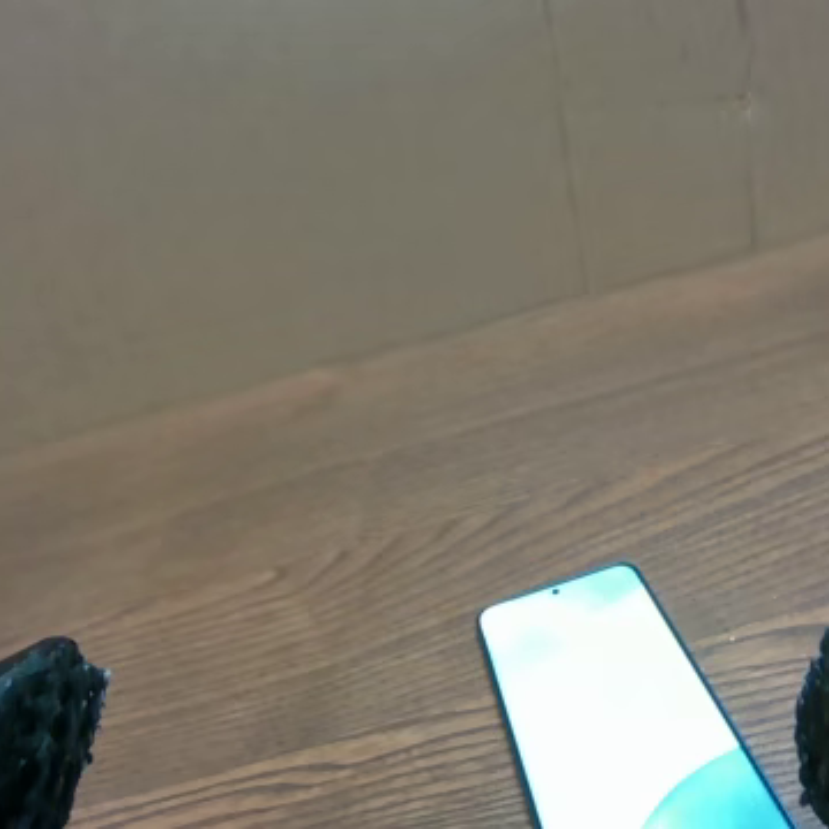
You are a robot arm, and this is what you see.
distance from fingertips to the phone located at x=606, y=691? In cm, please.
Around 20.7 centimetres.
